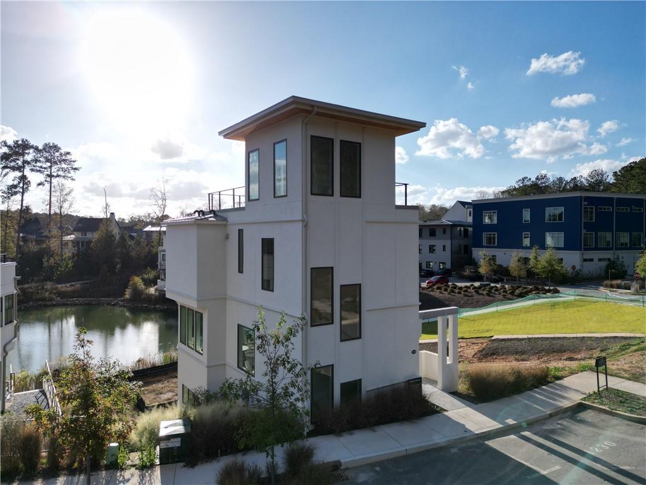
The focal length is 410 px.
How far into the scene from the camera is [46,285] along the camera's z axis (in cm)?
4978

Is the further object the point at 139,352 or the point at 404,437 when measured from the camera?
the point at 139,352

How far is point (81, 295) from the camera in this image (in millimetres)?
50875

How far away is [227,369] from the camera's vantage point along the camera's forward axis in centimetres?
1435

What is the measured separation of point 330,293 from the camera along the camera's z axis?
1146 cm

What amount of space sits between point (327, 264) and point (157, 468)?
618 centimetres

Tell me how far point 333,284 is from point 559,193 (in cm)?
4272

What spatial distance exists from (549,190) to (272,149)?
79.3 meters

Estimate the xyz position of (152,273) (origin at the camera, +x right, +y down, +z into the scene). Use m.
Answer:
(-23.43, 4.20, 56.50)

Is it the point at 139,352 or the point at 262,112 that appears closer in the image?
the point at 262,112

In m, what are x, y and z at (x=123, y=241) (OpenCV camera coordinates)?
(-29.29, -0.14, 60.56)

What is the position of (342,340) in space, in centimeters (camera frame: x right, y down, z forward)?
(56, 275, 1162)

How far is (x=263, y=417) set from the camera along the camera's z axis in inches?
305

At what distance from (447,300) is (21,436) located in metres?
30.7

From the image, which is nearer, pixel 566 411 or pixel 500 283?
pixel 566 411

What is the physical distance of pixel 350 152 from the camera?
39.4 ft

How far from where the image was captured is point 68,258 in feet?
182

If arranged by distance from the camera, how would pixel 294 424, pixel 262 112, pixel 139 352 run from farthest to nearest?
pixel 139 352 → pixel 262 112 → pixel 294 424

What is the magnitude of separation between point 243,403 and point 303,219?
21.4 ft

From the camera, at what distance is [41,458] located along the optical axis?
902 centimetres

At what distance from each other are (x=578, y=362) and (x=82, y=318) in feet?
144

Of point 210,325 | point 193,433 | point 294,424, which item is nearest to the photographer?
point 294,424

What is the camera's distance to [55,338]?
117 feet
